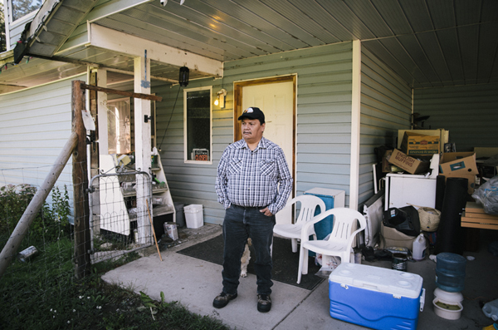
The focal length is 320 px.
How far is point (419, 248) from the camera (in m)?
4.160
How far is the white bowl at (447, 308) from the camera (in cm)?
278.8
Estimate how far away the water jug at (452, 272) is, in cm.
280.9
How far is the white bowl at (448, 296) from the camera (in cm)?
284.0
